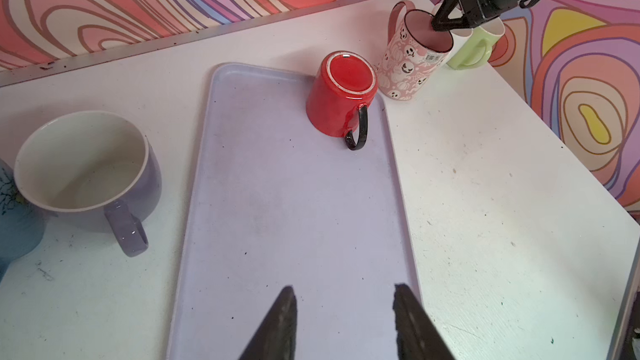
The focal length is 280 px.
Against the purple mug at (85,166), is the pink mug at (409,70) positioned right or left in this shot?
right
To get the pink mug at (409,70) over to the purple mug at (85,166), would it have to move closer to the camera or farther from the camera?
closer
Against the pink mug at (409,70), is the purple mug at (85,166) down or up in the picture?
down
